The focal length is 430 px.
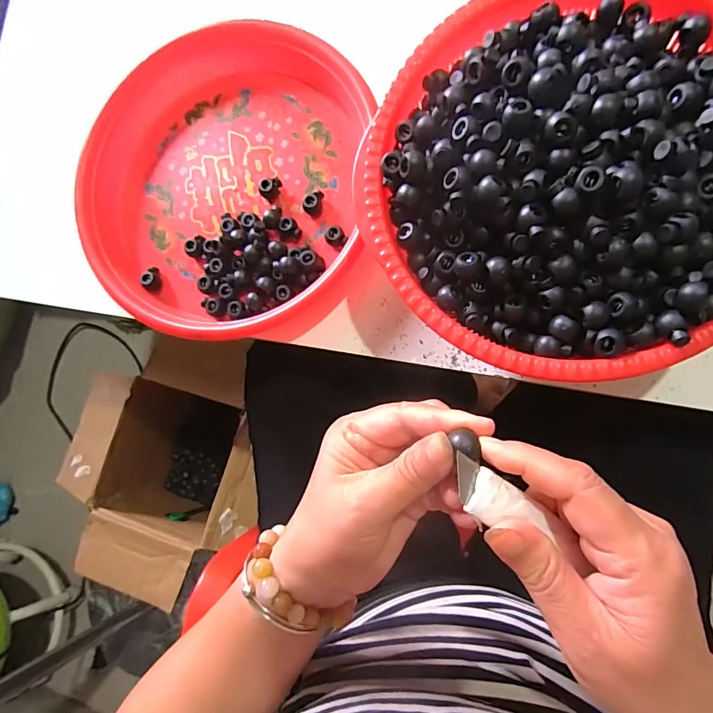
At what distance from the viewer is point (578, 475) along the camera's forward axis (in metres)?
0.157

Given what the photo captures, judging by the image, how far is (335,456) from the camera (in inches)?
8.33

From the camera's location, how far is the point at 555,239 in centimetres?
22.8

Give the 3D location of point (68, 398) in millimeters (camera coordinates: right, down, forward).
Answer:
(-629, 97, 986)

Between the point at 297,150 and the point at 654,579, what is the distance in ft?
1.229

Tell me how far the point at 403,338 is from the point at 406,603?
8.09 inches

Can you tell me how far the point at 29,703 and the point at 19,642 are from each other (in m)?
0.162

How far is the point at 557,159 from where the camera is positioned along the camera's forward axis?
22.7 cm

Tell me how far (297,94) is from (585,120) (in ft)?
0.817

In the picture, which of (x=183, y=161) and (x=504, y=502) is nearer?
(x=504, y=502)

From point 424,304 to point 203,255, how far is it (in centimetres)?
21.0

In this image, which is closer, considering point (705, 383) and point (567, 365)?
point (567, 365)

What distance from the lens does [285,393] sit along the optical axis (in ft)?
1.522

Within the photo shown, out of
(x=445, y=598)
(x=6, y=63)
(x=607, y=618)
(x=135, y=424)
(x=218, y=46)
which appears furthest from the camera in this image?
(x=135, y=424)

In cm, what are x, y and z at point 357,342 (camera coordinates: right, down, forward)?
(0.2, -1.0, 34.3)

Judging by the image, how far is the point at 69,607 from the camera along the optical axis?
87.4 cm

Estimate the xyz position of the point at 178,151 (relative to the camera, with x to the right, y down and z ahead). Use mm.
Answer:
(-151, -173, 397)

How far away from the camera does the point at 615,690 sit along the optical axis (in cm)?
14.5

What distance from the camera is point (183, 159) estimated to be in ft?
1.297

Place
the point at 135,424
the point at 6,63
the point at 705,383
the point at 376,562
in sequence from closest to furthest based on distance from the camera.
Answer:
the point at 376,562 → the point at 705,383 → the point at 6,63 → the point at 135,424

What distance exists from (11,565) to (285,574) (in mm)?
1090

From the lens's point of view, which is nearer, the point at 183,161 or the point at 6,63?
the point at 183,161

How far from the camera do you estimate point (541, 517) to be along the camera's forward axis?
0.176 meters
